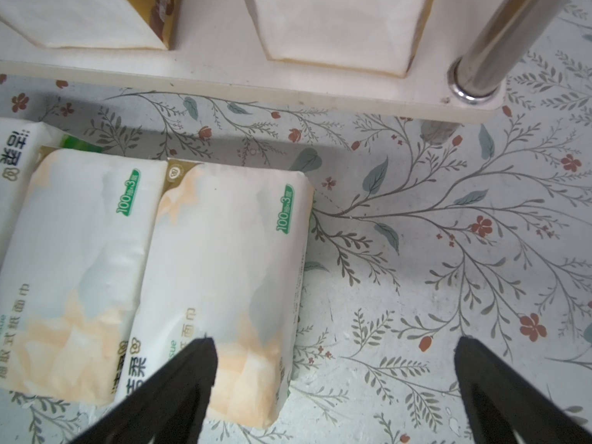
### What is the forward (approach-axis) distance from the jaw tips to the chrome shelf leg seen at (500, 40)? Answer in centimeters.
7.6 centimeters.

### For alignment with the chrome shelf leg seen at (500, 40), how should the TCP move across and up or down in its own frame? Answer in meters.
Right by 0.075 meters, then up by 0.099 meters.

